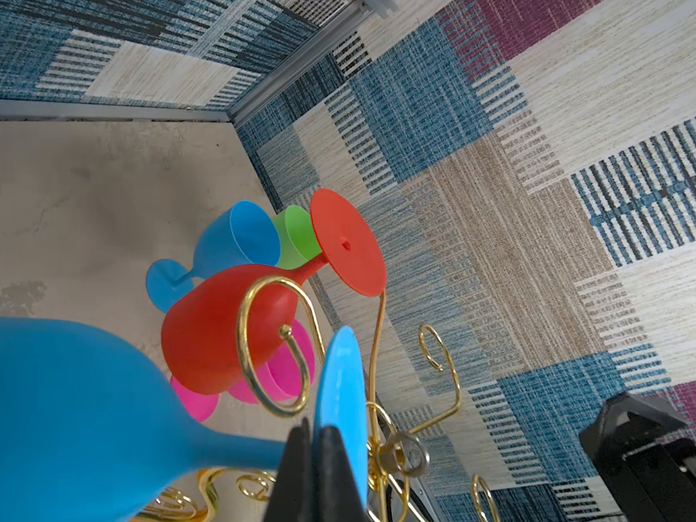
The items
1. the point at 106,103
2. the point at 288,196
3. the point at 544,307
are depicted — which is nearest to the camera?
the point at 106,103

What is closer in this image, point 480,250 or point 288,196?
point 480,250

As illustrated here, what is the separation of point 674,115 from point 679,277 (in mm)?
230

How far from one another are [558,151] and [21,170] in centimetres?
75.6

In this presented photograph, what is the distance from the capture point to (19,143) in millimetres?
417

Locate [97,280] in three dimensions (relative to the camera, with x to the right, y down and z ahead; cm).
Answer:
(-29.7, 2.1, 44.6)

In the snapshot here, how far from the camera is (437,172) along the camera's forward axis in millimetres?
739

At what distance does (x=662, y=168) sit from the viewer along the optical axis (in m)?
0.618

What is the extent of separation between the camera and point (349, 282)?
9.79 inches

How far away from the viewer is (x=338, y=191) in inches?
32.42

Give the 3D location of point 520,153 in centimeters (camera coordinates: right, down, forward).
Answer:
(29.0, -17.4, 68.1)

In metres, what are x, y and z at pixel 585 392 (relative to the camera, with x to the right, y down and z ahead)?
(0.415, 0.212, 0.756)

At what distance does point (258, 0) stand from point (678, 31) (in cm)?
59.8

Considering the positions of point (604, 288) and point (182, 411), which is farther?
point (604, 288)

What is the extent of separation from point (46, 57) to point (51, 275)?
9.57 inches

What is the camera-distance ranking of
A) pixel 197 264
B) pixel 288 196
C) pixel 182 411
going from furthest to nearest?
1. pixel 288 196
2. pixel 197 264
3. pixel 182 411

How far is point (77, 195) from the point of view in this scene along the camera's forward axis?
0.456 meters

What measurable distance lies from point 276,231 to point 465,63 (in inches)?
17.46

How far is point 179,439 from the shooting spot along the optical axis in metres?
0.134

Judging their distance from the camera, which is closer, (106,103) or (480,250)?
(106,103)

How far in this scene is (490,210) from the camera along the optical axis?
2.377 feet

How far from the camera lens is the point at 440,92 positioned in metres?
0.699

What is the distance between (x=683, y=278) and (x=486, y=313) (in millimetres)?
291
